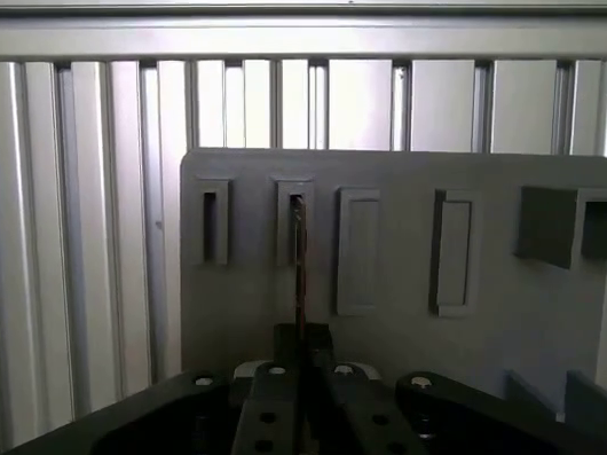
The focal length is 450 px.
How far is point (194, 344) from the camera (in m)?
0.216
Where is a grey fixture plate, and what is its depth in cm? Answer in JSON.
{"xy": [418, 282], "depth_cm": 21.4}
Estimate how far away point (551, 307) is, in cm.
21.8
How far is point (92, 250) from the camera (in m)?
0.218
